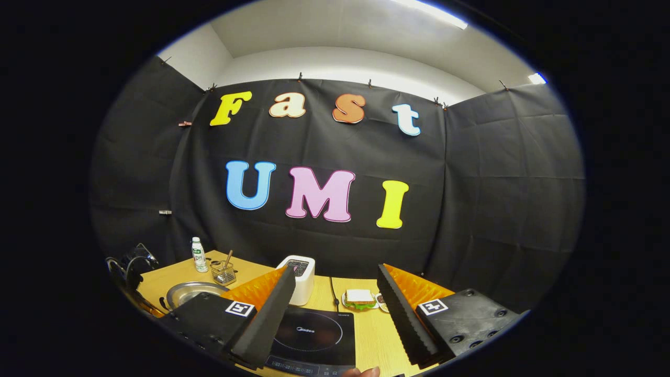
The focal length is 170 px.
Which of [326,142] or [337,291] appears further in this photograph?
[326,142]

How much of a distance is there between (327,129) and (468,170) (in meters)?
0.945

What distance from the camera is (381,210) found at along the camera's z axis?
954mm

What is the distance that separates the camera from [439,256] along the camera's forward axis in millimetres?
895

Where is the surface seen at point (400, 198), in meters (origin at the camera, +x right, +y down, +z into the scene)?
(0.393, 0.042, 0.963)

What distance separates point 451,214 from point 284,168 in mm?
1095

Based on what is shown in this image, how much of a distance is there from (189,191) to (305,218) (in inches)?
31.48

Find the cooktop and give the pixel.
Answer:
(311, 335)

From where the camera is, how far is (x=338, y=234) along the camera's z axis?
0.935 m

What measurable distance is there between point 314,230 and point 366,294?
1.635ft

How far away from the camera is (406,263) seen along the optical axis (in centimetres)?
94.9

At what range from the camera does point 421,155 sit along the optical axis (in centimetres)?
98.7

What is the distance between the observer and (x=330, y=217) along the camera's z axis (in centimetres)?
93.7

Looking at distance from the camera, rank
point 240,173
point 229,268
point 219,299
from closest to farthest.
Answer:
1. point 219,299
2. point 229,268
3. point 240,173

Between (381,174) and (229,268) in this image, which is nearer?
(229,268)

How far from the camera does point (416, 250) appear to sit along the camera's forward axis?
96.0cm

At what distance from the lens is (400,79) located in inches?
43.10

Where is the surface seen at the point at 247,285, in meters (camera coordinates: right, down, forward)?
(-0.063, 0.077, 0.094)
